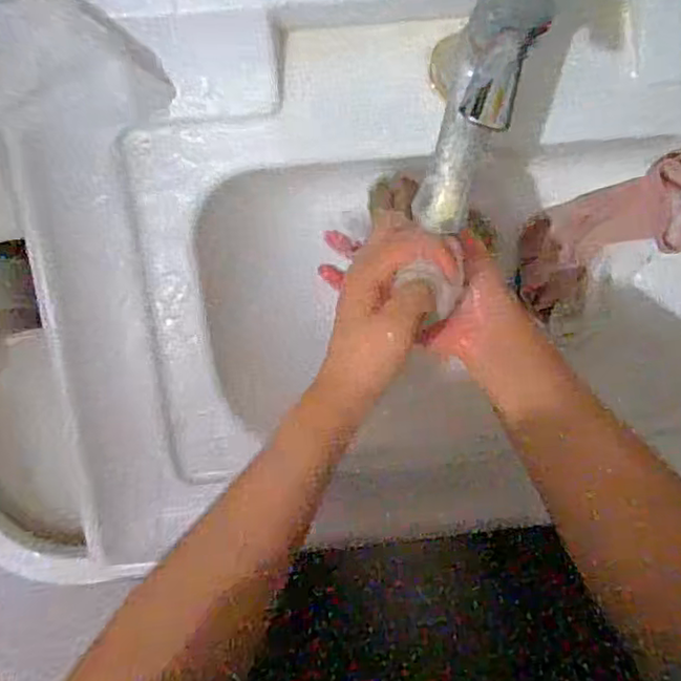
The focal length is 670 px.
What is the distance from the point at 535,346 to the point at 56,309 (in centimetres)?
32.2

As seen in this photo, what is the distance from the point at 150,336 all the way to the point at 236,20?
22.6cm

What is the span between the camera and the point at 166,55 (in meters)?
0.436

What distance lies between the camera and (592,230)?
52.7cm

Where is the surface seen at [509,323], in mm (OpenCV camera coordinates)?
(114, -11, 446)

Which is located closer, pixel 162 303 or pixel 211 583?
pixel 211 583

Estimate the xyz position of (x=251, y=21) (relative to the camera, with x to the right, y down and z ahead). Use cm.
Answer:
(-5.7, -20.6, 42.8)

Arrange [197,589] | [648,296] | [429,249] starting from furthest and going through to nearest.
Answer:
[648,296] → [429,249] → [197,589]

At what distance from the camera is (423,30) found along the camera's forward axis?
0.434m

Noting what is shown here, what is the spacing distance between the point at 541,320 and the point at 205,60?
328 mm

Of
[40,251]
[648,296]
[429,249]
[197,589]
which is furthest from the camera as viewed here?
[648,296]

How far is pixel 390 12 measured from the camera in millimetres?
430

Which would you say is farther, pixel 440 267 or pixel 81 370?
pixel 81 370

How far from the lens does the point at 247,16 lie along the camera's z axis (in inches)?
16.77

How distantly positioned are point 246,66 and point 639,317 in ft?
1.181

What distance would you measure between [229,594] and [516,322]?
24.0cm

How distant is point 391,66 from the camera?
44.7cm

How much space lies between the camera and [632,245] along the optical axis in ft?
1.699

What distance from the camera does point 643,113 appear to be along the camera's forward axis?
0.450 m

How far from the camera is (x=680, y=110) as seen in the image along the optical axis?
1.443 feet

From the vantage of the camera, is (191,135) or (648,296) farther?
(648,296)

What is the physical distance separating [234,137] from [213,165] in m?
0.024

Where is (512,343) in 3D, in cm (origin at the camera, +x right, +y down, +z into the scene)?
(11.5, 0.2, 44.2)
